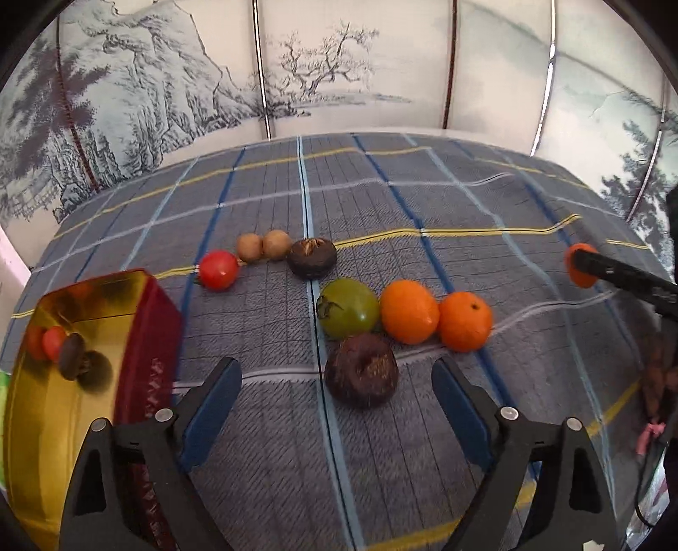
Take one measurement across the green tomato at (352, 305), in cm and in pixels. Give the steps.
Actual span ~ 3.6 cm
Endpoints: (317, 315), (377, 299)
Span in pixels = sqrt((377 - 317)**2 + (315 - 299)**2) = 62 px
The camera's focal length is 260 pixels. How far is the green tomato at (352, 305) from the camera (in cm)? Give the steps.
Distance = focal length * actual span / span in pixels = 260 * 3.6 / 62 = 15.1 cm
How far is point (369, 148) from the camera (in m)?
0.386
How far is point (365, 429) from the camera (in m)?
0.127
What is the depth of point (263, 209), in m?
0.268
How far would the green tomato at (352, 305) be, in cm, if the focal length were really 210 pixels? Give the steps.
Distance = focal length * actual span / span in pixels = 210 * 3.6 / 62 = 12.2 cm
